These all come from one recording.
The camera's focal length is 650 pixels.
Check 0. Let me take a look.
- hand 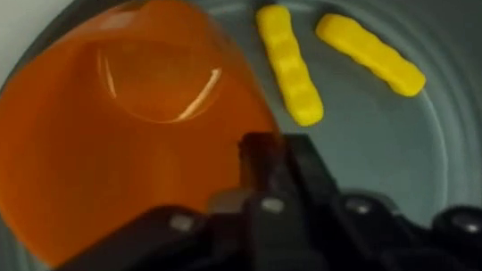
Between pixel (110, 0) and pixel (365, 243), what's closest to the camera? pixel (365, 243)
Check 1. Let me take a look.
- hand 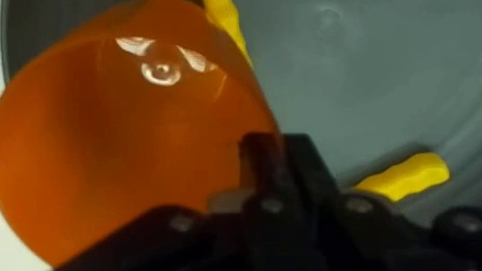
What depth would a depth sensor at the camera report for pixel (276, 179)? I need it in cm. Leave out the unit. 14
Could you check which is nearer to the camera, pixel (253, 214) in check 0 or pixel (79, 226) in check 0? pixel (253, 214) in check 0
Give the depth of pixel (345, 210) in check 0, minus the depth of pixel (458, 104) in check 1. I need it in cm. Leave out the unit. -17
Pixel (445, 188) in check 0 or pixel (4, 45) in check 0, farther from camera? pixel (445, 188) in check 0
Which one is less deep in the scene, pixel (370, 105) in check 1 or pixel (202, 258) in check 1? pixel (202, 258) in check 1
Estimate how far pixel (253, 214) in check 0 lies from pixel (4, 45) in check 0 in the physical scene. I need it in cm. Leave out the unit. 16
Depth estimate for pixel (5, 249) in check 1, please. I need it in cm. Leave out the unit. 30
